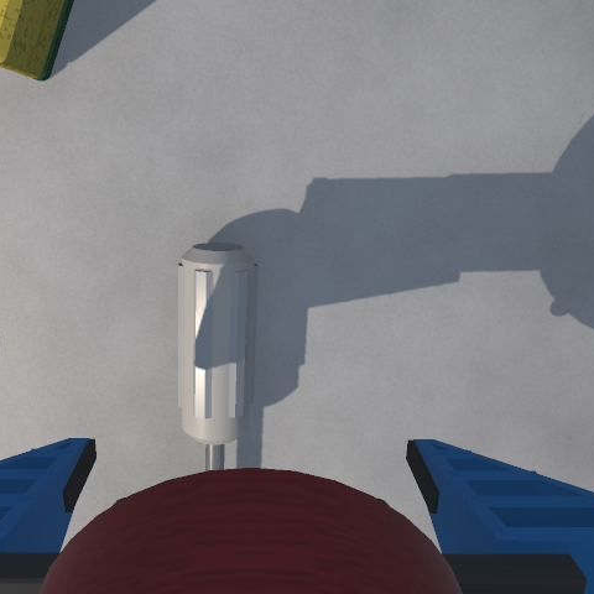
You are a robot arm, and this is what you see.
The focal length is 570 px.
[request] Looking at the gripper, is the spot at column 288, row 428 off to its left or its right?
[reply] right
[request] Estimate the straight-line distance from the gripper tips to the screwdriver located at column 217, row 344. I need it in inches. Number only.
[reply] 1.3
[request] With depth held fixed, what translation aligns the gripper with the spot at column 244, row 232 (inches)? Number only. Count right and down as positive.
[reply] -0.1, -1.6
